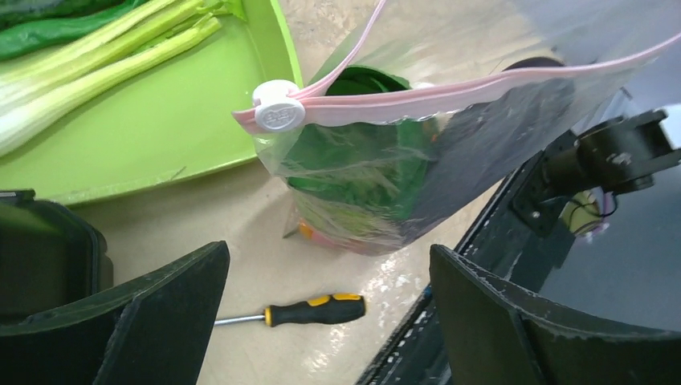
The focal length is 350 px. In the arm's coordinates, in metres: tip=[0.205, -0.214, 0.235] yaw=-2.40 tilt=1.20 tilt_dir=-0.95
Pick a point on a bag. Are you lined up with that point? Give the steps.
Bag: pixel (443, 94)
Going straight down, the gripper lands at: (271, 288)
Gap right in the image ≈ 0.019 m
Gap up in the image ≈ 0.040 m
Image right, in the arm's axes = (cos(yaw), sin(yaw)) = (cos(-2.40), sin(-2.40)) = (-0.737, -0.675)
Image up, in the arm's axes = (-sin(yaw), cos(yaw)) = (0.675, -0.737)
Move = gap right * image right + gap up * image up = 0.019 * (-0.737, -0.675) + 0.040 * (0.675, -0.737) = (0.013, -0.042) m
Goal = tip + move = (0.205, -0.214) + (0.013, -0.042) = (0.218, -0.256) m
Length of the move = sqrt(0.013^2 + (-0.042)^2) = 0.044 m
Lined up (within 0.02 m)? 0.044 >= 0.02, so no
